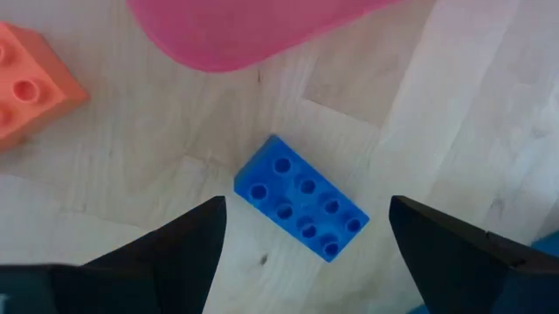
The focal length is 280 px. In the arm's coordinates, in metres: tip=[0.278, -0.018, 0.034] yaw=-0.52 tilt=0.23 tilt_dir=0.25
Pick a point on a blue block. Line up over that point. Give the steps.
Blue block: at (300, 209)
Where the gripper would land: (298, 192)
Gap right in the picture ≈ 0.001 m
Gap up in the picture ≈ -0.008 m
Picture right, in the arm's axes = (cos(yaw), sin(yaw)) = (cos(-0.52), sin(-0.52)) = (0.868, -0.497)
Picture up, in the arm's axes = (-sin(yaw), cos(yaw)) = (0.497, 0.868)
Move = gap right · picture right + gap up · picture up = 0.001 · (0.868, -0.497) + (-0.008) · (0.497, 0.868) = (-0.003, -0.007) m
Target = tip + move = (0.278, -0.018) + (-0.003, -0.007) = (0.275, -0.025) m
Distance to move = √((-0.003)² + (-0.007)²) = 0.008 m
Lined up before the move (within 0.02 m)? 0.008 < 0.02, so yes
